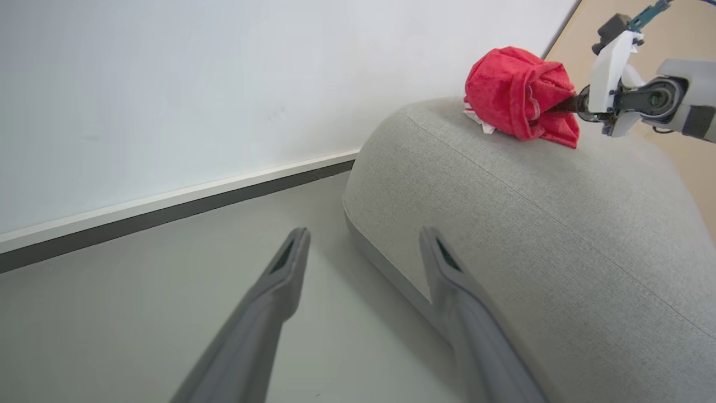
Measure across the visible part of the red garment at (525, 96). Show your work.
True size ≈ 15.6 cm
Edge pixels: (468, 75), (572, 113)
Size in pixels = √((572 - 468)² + (113 - 75)²) = 111 px
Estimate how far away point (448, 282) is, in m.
0.078
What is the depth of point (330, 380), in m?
0.418
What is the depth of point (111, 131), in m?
0.373
